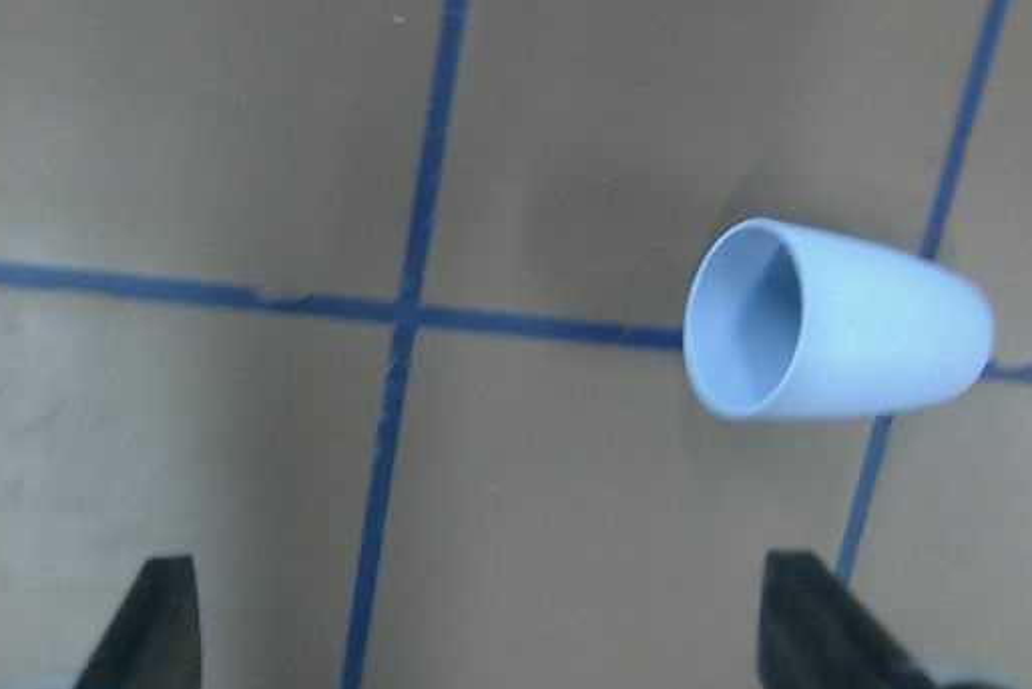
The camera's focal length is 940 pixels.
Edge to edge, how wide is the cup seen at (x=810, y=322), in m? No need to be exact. Approximately 0.07 m.
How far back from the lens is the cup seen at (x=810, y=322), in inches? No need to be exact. I'd say 14 in.
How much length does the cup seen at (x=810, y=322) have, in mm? I make the cup seen at (x=810, y=322) about 124 mm.
